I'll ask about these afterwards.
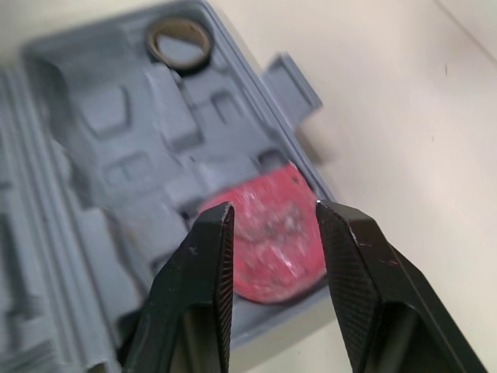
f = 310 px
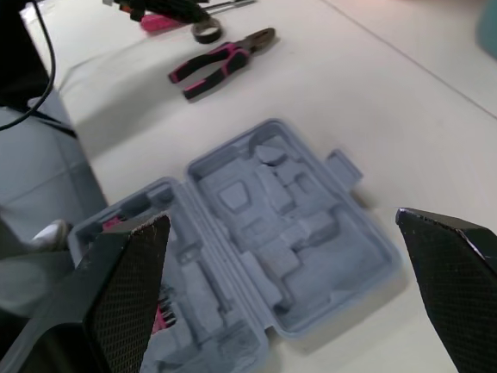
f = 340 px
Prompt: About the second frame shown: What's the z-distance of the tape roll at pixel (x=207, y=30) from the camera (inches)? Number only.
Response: 19.1

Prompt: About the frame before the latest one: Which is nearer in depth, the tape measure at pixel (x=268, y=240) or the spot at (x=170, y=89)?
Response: tape measure at pixel (x=268, y=240)

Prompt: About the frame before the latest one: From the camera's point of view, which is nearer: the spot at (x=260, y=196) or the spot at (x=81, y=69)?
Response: spot at (x=260, y=196)

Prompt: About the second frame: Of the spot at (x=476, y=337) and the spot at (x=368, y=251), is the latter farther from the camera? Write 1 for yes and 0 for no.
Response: 1

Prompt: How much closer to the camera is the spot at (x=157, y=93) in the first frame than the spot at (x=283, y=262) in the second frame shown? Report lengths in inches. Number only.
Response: 4.7

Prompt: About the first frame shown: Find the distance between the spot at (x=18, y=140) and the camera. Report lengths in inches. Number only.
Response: 6.3

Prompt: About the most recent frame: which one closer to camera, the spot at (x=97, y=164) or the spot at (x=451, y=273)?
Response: spot at (x=451, y=273)

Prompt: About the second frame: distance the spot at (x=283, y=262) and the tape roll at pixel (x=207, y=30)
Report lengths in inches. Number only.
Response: 14.1

